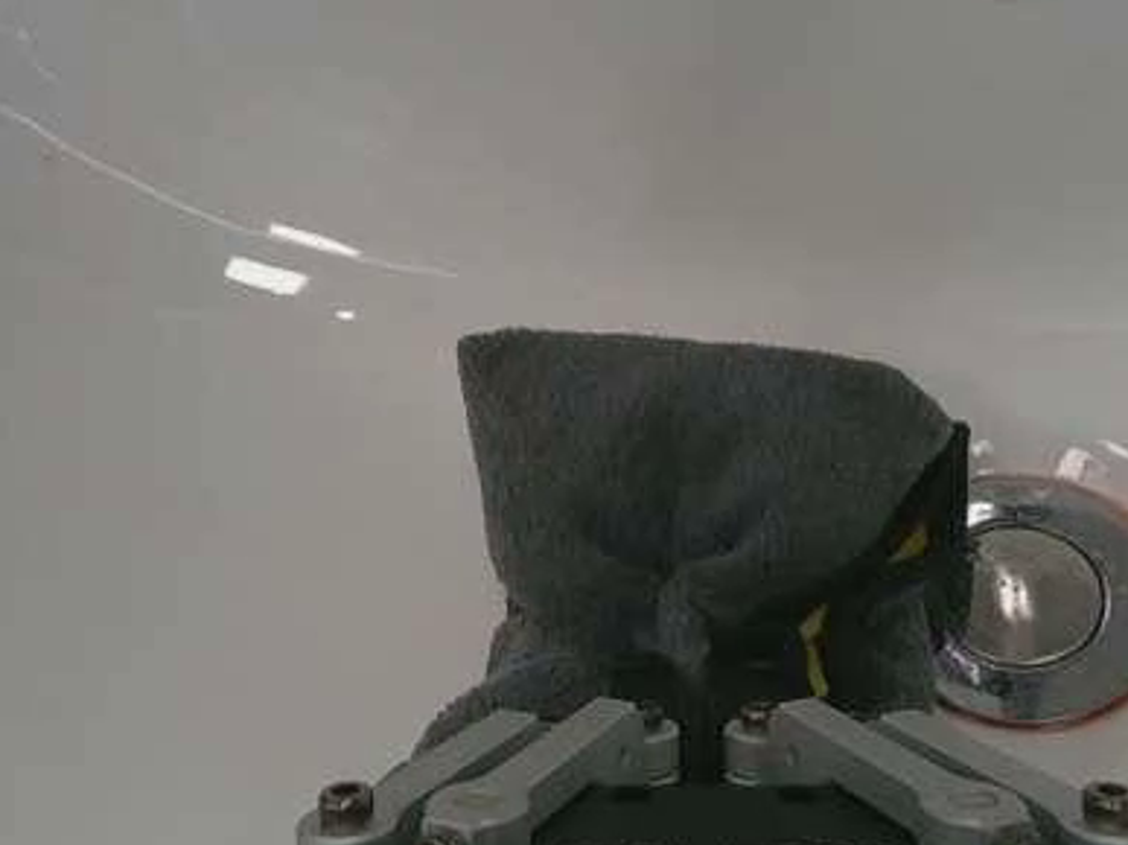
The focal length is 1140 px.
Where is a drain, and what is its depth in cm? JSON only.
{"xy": [1062, 636], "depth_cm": 22.9}
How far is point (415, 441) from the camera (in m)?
0.282
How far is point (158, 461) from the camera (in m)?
0.289
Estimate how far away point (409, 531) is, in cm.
27.7
